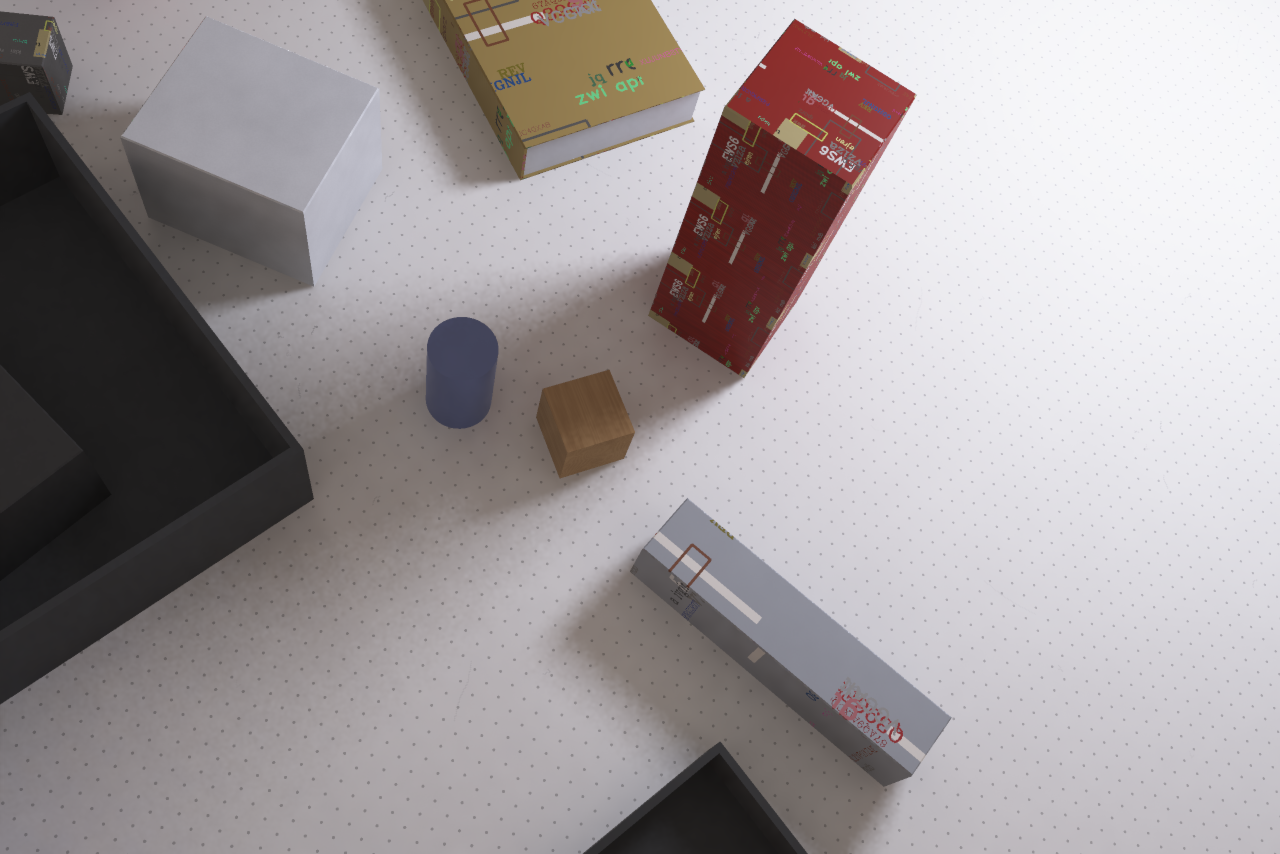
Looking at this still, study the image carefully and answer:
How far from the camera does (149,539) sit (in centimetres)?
60.5

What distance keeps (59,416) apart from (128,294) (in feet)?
0.271

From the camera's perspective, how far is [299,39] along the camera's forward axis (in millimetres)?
821

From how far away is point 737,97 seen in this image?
59.5 centimetres

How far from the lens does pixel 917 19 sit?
91.7 centimetres

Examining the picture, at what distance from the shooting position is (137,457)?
2.273ft

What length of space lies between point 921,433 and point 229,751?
0.441 m

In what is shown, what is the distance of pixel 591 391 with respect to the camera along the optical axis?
2.337ft

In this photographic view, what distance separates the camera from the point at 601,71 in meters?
0.808

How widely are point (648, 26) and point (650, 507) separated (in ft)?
1.065

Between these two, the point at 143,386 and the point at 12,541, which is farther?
the point at 143,386

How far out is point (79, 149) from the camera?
0.764 m

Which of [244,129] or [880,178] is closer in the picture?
[244,129]

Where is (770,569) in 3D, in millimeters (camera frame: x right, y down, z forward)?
(71, 78, 685)

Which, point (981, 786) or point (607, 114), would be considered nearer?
point (981, 786)

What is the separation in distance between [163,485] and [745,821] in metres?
0.364

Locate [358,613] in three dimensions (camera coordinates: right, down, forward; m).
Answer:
(-0.153, 0.101, 0.683)
